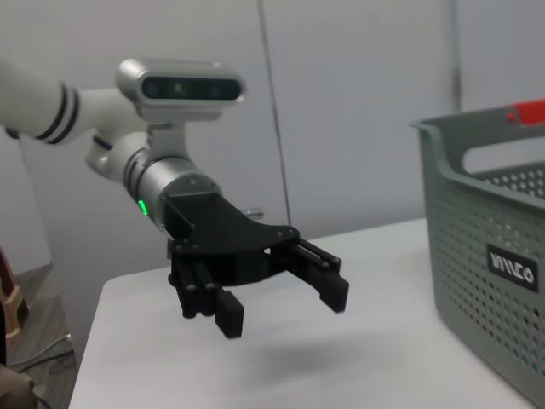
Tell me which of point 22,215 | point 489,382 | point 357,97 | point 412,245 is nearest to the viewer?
point 489,382

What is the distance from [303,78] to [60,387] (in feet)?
5.201

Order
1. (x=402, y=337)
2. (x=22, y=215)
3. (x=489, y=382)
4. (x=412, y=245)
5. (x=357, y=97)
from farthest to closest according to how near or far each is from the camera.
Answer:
(x=22, y=215) → (x=357, y=97) → (x=412, y=245) → (x=402, y=337) → (x=489, y=382)

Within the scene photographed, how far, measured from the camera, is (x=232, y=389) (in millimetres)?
456

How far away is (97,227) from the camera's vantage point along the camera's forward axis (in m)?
0.861

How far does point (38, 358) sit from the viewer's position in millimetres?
2125

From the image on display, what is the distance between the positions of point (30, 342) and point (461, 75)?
7.047ft

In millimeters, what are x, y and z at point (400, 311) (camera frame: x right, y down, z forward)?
(132, 112, 556)

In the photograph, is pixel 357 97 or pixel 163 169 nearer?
pixel 163 169

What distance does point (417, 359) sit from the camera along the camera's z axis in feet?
1.534

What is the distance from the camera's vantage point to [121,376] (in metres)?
0.503

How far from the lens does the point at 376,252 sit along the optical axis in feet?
2.421

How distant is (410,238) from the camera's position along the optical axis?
780 mm

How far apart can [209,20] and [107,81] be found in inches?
7.21

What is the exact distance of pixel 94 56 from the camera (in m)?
0.791

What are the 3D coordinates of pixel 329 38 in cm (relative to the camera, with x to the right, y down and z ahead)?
(8.3, -26.8, 82.7)

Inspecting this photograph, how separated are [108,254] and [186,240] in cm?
54.3

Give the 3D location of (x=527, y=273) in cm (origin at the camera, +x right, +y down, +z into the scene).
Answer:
(17.2, 4.6, 35.8)

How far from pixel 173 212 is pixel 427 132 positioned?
0.232m

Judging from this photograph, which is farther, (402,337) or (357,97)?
(357,97)

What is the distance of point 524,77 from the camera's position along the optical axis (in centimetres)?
87.5

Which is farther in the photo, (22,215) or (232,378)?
(22,215)

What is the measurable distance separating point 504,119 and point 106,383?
1.575 feet
